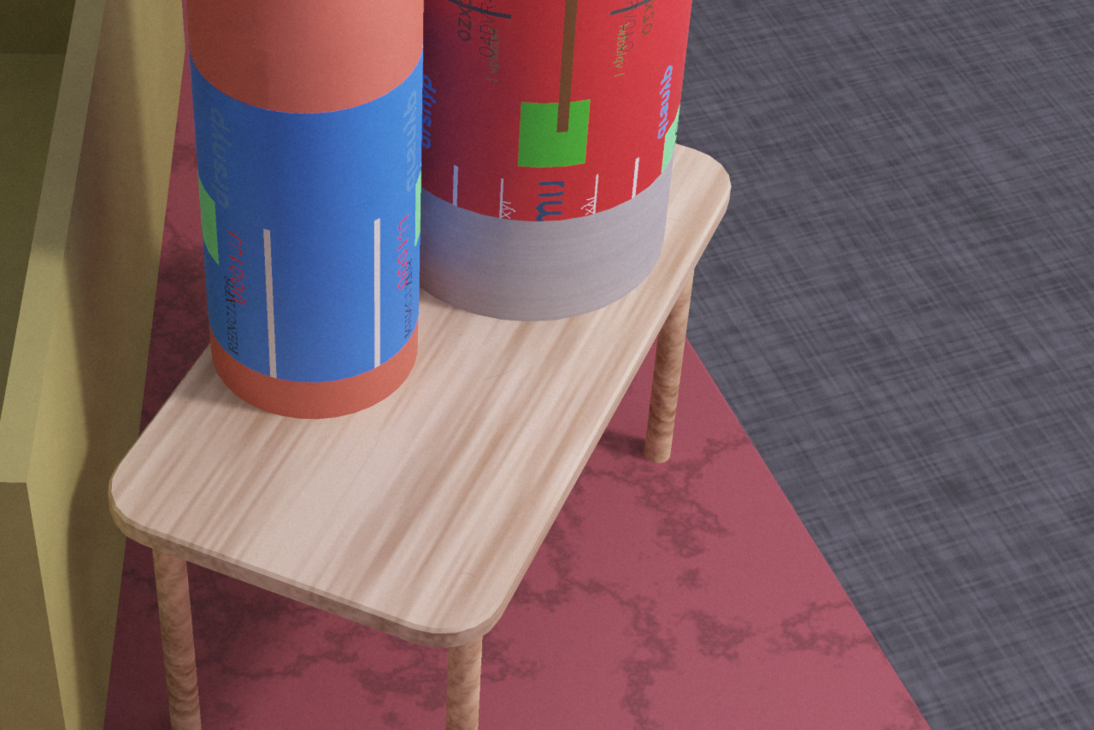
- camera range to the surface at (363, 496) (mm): 644
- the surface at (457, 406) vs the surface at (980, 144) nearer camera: surface at (457, 406)
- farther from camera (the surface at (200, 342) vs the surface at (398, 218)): surface at (200, 342)
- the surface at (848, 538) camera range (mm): 1699
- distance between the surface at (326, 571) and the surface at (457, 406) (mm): 72
